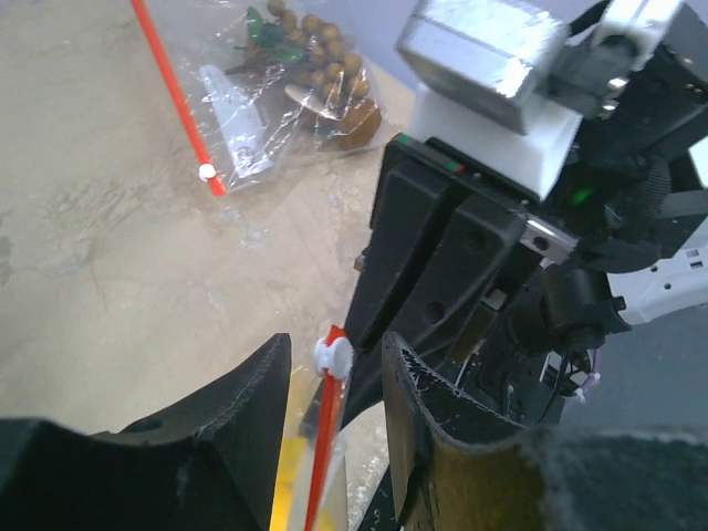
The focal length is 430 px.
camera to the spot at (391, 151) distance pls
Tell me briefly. Close to 165 millimeters.
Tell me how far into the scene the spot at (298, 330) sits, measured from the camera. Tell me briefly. I'd estimate 444 millimeters.
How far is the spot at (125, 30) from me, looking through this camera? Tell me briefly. Close to 523 millimeters.
